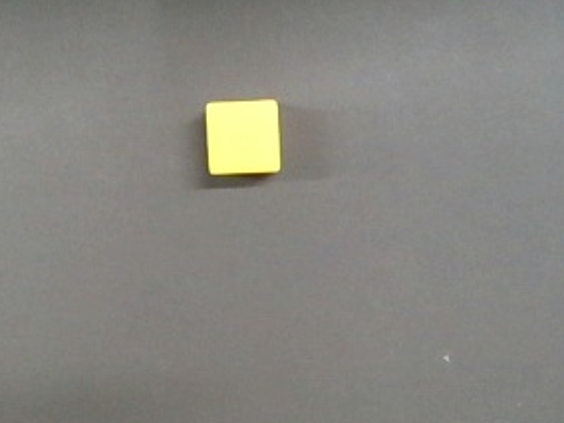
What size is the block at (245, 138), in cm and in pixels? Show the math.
Physical size ≈ 5.4 cm
Endpoints: (205, 141), (282, 137)
Size in pixels = √((282 − 205)² + (141 − 137)²) = 77 px
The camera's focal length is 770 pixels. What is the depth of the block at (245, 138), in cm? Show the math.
Depth = focal length × physical size / size in pixels = 770 × 5.4 / 77 = 54.0 cm
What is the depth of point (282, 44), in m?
0.576
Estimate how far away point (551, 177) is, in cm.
57.4
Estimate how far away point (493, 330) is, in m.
0.589
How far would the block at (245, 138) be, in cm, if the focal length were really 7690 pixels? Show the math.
Depth = focal length × physical size / size in pixels = 7690 × 5.4 / 77 = 539.3 cm
